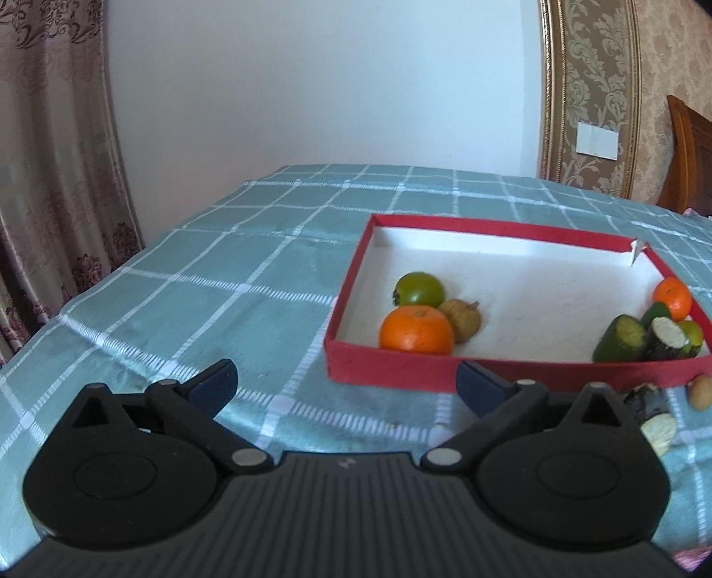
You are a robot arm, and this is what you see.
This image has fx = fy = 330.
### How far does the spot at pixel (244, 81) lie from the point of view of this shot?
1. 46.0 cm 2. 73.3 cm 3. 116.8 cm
2

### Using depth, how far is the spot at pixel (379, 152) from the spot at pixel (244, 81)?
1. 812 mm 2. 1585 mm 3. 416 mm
3

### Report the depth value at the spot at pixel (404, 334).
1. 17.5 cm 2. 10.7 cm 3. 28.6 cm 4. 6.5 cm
1

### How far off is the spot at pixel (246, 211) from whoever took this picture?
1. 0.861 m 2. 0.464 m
2

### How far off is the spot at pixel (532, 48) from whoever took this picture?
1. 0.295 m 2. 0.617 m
2

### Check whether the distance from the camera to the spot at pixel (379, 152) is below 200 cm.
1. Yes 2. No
1

